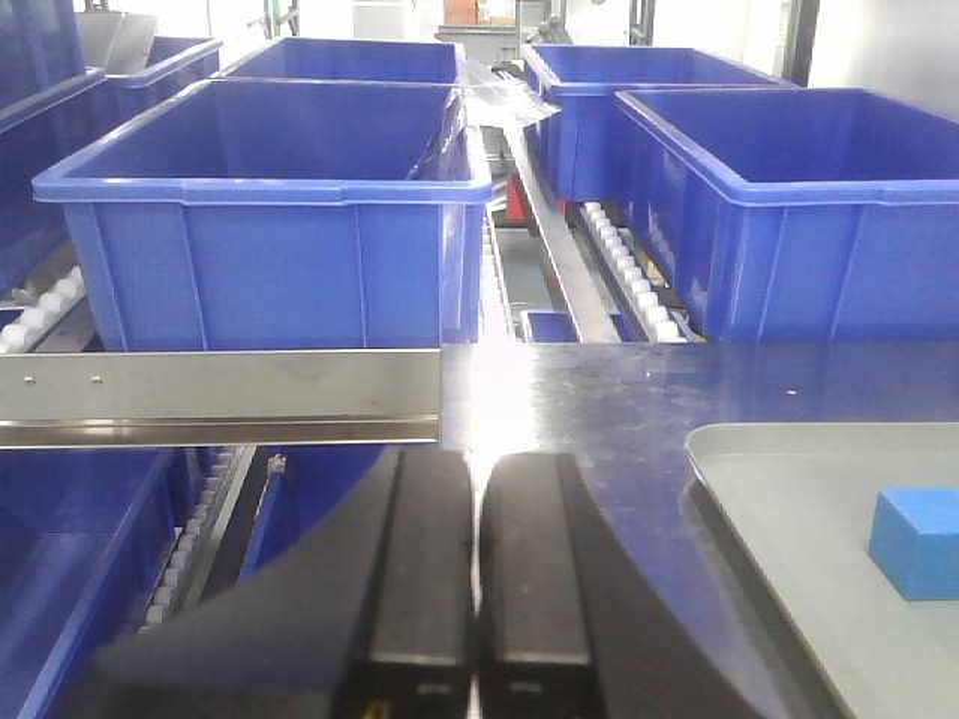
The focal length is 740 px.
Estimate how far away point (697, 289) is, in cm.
69.5
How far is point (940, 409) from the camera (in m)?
0.512
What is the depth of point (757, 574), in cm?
34.9
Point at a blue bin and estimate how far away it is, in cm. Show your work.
Location: (318, 223)
Edge pixels: (68, 216), (483, 211)
Apparent span = sqrt((483 - 68)^2 + (216 - 211)^2) = 415 px
Physical span ≈ 31.9 cm
Distance from the camera = focal length * physical span / apparent span = 740 * 31.9 / 415 = 56.9 cm
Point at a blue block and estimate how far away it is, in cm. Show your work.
Location: (914, 545)
Edge pixels: (914, 489), (914, 599)
Apparent span = 599 - 489 = 110 px
Physical span ≈ 4.7 cm
Distance from the camera = focal length * physical span / apparent span = 740 * 4.7 / 110 = 31.6 cm
